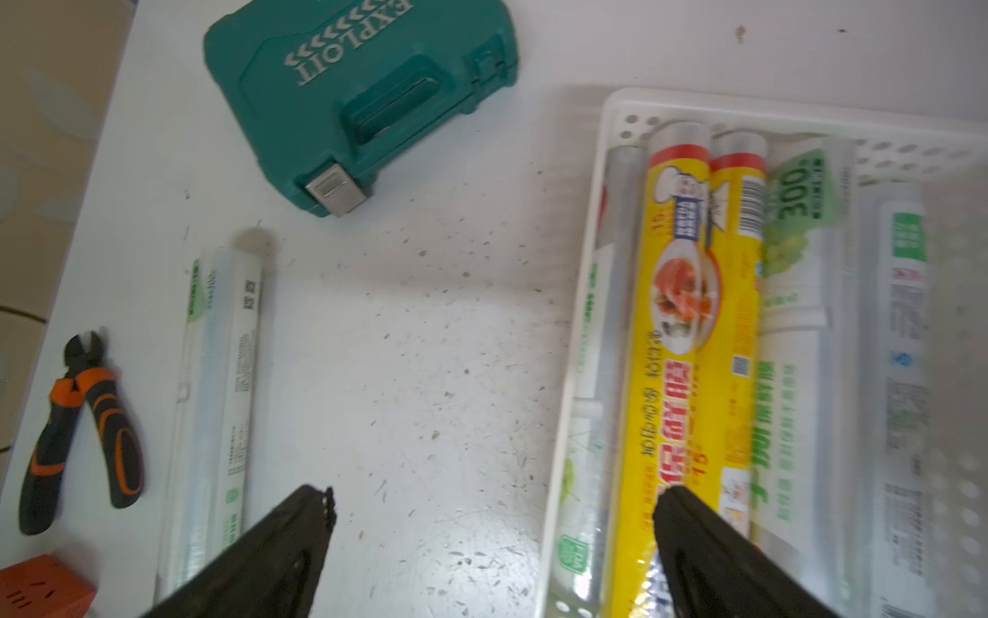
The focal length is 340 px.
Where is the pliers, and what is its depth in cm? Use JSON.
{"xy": [87, 384], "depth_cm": 30.4}
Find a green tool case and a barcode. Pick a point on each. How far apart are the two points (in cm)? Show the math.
Green tool case: pixel (341, 80), depth ~ 29.1 cm
Barcode: pixel (753, 187), depth ~ 22.7 cm
Gap in the image plane ~ 31.8 cm
Depth gap = 29.1 - 22.7 = 6.4 cm
Total distance = sqrt(gap in the image plane**2 + depth gap**2) = sqrt(31.8**2 + 6.4**2) = 32.4 cm
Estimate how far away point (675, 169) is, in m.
0.235
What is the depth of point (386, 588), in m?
0.272
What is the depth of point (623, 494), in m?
0.210
